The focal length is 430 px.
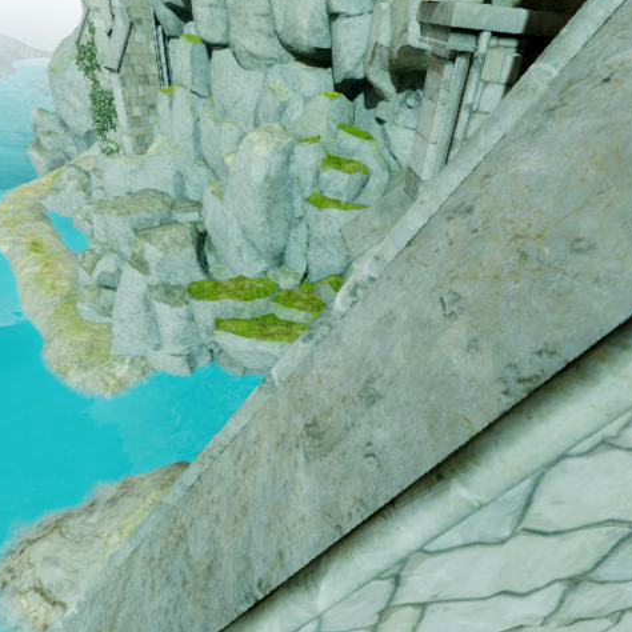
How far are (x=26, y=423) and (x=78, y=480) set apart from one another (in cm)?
352

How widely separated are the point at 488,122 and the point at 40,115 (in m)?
40.3

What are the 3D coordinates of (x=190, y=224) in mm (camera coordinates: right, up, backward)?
(-4816, 3457, -16930)

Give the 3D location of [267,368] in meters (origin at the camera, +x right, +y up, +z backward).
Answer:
(-1.96, -2.20, -17.42)

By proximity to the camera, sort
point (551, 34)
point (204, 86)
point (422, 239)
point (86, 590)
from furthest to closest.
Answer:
point (204, 86) > point (551, 34) > point (86, 590) > point (422, 239)

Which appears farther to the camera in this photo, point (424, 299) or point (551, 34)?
point (551, 34)

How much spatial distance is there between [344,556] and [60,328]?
20.7 metres

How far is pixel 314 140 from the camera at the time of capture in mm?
15988

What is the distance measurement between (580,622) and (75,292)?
75.9 ft

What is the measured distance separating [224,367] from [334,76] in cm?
1164

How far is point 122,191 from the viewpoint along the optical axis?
860 inches

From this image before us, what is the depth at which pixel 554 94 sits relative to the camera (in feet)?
3.22

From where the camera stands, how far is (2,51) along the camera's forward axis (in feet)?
254

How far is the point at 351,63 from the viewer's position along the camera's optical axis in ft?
48.7

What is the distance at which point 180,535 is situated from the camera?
1586 mm

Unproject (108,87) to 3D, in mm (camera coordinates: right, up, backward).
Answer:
(-11934, 13124, -26176)

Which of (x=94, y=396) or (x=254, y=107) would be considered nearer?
(x=94, y=396)

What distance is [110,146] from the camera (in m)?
27.9

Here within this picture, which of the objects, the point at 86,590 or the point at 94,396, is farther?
the point at 94,396

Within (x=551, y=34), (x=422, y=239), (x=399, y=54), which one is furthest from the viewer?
(x=399, y=54)

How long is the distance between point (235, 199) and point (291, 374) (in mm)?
15757

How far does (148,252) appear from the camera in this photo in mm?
16309

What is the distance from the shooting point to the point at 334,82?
53.9 feet
